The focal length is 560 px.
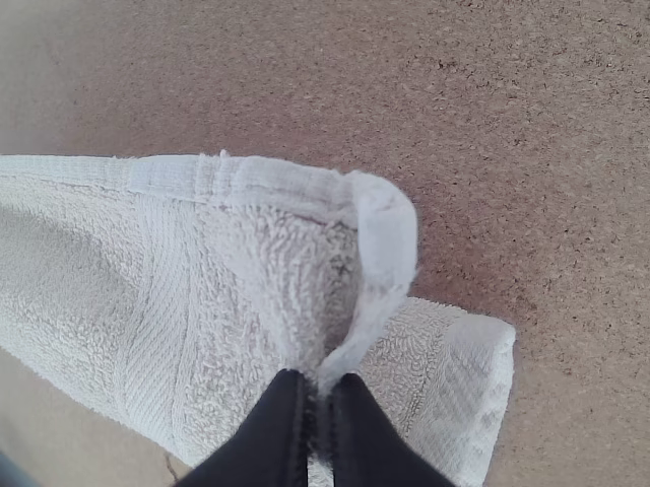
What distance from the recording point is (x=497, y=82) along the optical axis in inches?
6.41

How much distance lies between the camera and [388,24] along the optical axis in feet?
0.58

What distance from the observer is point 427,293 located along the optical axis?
187mm

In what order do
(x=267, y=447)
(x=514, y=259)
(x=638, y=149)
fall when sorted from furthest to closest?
(x=514, y=259)
(x=638, y=149)
(x=267, y=447)

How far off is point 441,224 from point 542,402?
0.07 metres

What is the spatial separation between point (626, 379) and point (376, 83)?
132 millimetres

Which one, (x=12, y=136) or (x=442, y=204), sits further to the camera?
(x=12, y=136)

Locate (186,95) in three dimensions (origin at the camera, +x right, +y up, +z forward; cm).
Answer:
(-6.4, 7.0, 22.9)

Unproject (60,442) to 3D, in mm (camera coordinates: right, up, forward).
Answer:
(-200, -137, 343)

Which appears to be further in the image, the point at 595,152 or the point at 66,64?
the point at 66,64

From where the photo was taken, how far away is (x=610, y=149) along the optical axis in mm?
148

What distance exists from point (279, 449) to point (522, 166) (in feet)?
0.43

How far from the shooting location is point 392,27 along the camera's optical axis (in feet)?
0.58

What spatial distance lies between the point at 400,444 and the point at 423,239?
0.418 feet

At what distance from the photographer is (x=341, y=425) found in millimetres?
70

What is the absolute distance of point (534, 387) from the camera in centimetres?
17.2

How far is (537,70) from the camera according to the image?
0.509 ft

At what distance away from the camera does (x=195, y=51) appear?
22.3cm

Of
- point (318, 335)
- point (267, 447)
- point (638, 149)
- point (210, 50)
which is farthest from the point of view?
point (210, 50)

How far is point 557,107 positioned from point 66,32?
0.904 feet

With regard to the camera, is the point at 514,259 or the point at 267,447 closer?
the point at 267,447

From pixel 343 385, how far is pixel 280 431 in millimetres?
19

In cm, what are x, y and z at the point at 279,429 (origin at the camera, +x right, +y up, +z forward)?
(-0.7, -2.2, 6.8)
